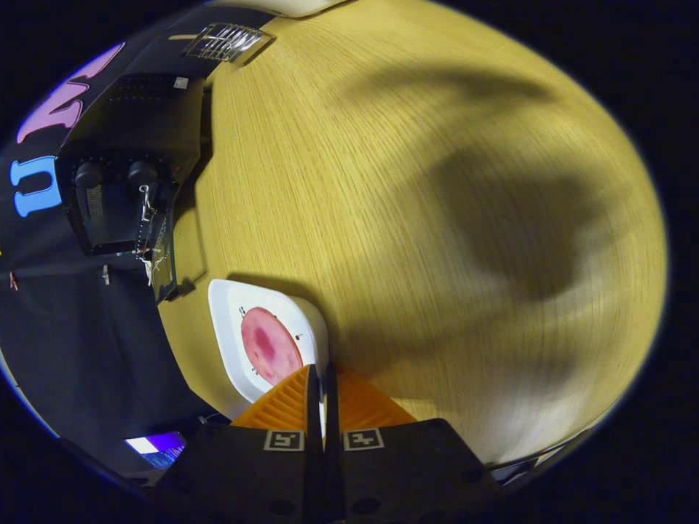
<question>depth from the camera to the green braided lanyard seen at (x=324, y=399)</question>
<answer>I can't find the green braided lanyard in this picture.</answer>
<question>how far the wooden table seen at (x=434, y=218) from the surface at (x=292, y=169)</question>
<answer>about 86 mm</answer>
